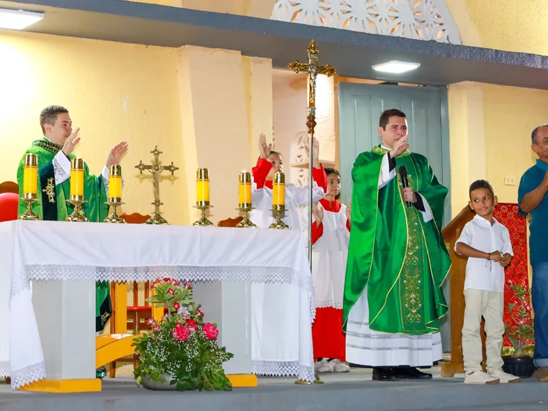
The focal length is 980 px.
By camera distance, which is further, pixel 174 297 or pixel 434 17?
pixel 434 17

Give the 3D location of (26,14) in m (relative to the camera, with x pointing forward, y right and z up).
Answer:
(8.07, -2.03, 1.57)

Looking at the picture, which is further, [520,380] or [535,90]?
[535,90]

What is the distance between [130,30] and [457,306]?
3.69m

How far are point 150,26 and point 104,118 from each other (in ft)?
3.34

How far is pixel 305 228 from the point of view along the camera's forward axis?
879 centimetres

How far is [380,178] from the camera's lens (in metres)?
7.28

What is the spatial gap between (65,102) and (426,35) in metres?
4.08

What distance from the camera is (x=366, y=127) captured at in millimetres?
10680

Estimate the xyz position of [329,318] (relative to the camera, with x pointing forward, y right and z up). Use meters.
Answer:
(8.66, 0.49, -1.00)

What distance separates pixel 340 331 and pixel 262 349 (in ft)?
6.63

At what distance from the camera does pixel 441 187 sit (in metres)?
7.52

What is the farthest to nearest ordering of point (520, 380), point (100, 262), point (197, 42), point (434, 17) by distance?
1. point (434, 17)
2. point (197, 42)
3. point (520, 380)
4. point (100, 262)

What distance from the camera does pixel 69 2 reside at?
793 cm

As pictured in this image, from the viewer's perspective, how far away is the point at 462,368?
7.94 m

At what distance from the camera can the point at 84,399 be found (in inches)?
212

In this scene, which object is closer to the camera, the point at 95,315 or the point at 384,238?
the point at 95,315

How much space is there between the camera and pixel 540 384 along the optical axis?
22.7ft

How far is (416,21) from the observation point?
10.6 metres

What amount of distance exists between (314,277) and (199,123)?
181 cm

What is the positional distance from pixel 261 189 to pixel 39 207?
6.98 ft

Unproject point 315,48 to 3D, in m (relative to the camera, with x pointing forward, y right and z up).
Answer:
(7.04, 0.30, 1.13)

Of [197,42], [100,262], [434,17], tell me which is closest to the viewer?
[100,262]
